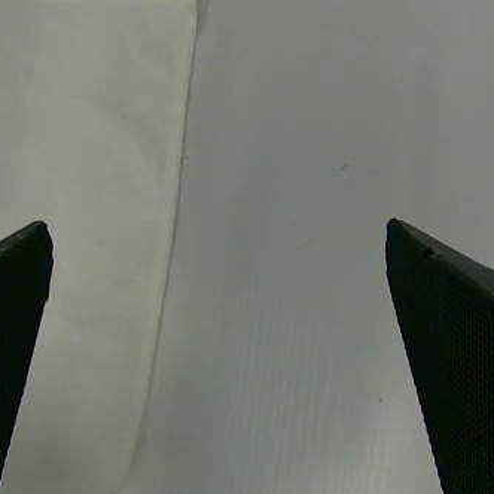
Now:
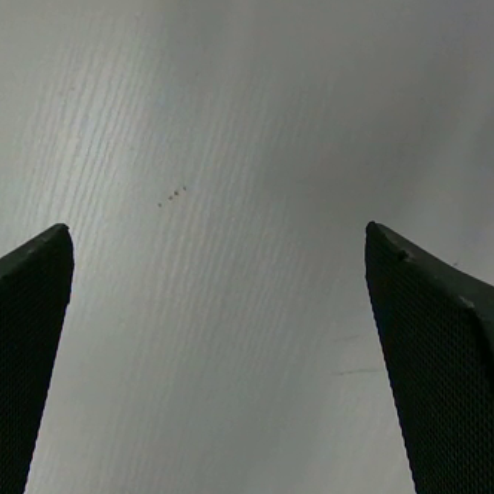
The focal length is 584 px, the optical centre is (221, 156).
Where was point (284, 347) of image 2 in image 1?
[260, 242]
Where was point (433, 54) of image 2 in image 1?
[306, 61]
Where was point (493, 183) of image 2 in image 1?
[353, 119]
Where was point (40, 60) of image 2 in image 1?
[96, 106]
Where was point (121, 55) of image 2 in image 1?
[142, 94]
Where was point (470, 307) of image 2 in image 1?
on the gripper
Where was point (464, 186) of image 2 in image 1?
[339, 123]
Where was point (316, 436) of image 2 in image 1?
[290, 298]
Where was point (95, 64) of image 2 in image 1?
[128, 102]
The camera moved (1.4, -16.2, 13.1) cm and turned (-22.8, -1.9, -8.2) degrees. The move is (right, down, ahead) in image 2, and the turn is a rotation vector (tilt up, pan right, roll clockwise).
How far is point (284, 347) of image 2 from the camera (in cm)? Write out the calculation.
Match in image 1: (260, 242)
Lens distortion: small
Without the rotation = (260, 242) rotated by (22.8, 1.9, 8.2) degrees = (285, 13)
Disparity in y = 13 - 347 = -334 px
Pixels from centre = 13 - 156 = -143 px
Depth = (focal length * move down - pixels from centre * move ahead) / disparity = (584 * (-16.2) - (-143) * 13.1) / (-334) = (-9460.8 - (-1873.3)) / (-334) = -7587.5 / (-334) = 22.7 cm
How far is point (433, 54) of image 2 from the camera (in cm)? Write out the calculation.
Match in image 1: (306, 61)
Lens distortion: small
Without the rotation = (306, 61) rotated by (22.8, 1.9, 8.2) degrees = (375, -192)
Disparity in y = -192 - 54 = -246 px
Pixels from centre = -192 - 156 = -348 px
Depth = (focal length * move down - pixels from centre * move ahead) / disparity = (584 * (-16.2) - (-348) * 13.1) / (-246) = (-9460.8 - (-4558.8)) / (-246) = -4902 / (-246) = 19.9 cm
